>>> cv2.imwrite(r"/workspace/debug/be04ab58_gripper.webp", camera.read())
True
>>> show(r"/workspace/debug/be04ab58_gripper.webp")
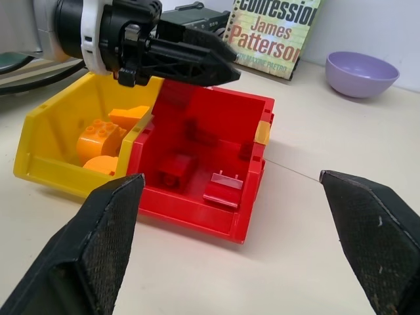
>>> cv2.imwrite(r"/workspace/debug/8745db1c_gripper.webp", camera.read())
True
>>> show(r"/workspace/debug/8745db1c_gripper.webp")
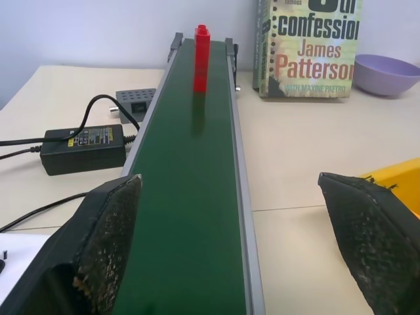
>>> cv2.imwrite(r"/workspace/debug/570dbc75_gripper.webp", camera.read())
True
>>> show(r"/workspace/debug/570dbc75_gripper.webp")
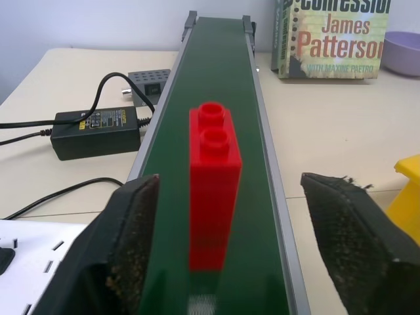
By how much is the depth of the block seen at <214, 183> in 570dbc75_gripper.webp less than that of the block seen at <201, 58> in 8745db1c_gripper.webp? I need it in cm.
20.8
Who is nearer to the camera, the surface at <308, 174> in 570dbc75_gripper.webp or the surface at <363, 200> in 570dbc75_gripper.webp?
surface at <363, 200> in 570dbc75_gripper.webp
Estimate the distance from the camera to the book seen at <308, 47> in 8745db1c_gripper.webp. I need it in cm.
45.4
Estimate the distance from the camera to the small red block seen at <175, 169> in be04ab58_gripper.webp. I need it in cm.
26.8
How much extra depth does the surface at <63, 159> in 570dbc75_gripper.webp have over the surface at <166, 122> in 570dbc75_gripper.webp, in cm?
6.4
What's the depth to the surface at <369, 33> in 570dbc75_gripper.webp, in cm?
42.7
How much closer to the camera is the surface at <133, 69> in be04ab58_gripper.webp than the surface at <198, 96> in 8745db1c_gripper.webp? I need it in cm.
12.2
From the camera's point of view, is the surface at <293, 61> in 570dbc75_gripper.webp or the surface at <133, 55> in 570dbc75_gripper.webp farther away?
surface at <133, 55> in 570dbc75_gripper.webp
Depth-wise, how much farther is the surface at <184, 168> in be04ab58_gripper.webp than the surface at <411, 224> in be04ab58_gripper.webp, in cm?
20.9
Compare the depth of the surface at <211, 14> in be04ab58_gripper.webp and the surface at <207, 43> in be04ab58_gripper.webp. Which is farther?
surface at <211, 14> in be04ab58_gripper.webp
